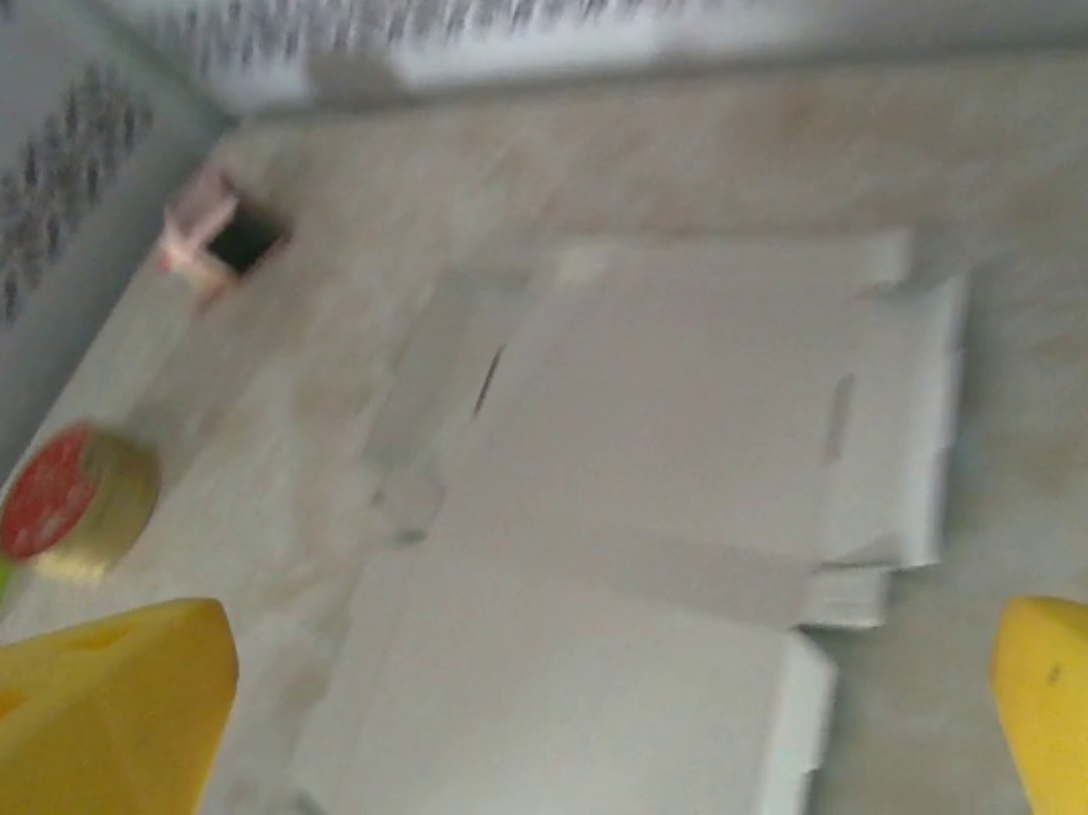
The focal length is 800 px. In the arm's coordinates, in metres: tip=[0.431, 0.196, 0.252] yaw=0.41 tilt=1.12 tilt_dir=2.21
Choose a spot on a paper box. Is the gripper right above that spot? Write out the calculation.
Paper box: at (671, 430)
Going straight down, the gripper lands at: (907, 804)
Error right in the image ~ -0.074 m
Error up in the image ~ 0.158 m
Image right, in the arm's axes = (cos(yaw), sin(yaw)) = (cos(0.41), sin(0.41)) = (0.917, 0.399)
Image up, in the arm's axes = (-sin(yaw), cos(yaw)) = (-0.399, 0.917)
Move = error right * image right + error up * image up = -0.074 * (0.917, 0.399) + 0.158 * (-0.399, 0.917) = (-0.131, 0.115) m
Goal = tip + move = (0.431, 0.196) + (-0.131, 0.115) = (0.300, 0.311) m
Length of the move = sqrt((-0.131)**2 + 0.115**2) = 0.174 m
Lined up (within 0.02 m)? 0.174 >= 0.02, so no
